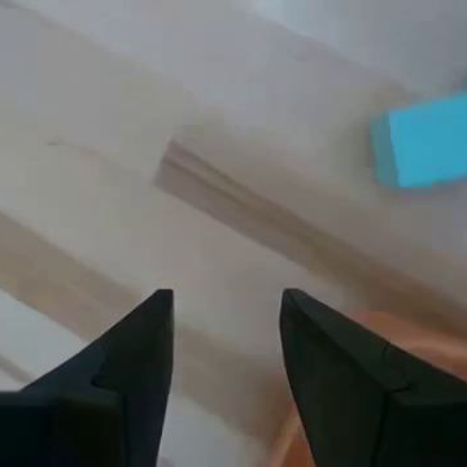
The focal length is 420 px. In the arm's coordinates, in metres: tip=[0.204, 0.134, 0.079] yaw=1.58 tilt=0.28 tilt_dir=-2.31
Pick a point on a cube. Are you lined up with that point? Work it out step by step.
Cube: pixel (430, 144)
Spot straight below the gripper: (251, 246)
Error right in the picture ≈ 0.063 m
Error up in the picture ≈ 0.044 m
Picture right, in the arm's axes = (cos(yaw), sin(yaw)) = (cos(1.58), sin(1.58)) = (-0.009, 1.000)
Picture up, in the arm's axes = (-sin(yaw), cos(yaw)) = (-1.000, -0.009)
Move = error right × picture right + error up × picture up = 0.063 × (-0.009, 1.000) + 0.044 × (-1.000, -0.009) = (-0.045, 0.063) m
Target = tip + move = (0.204, 0.134) + (-0.045, 0.063) = (0.159, 0.197) m
Distance to move = √((-0.045)² + 0.063²) = 0.077 m
Lined up (within 0.02 m)? 0.077 ≥ 0.02, so no
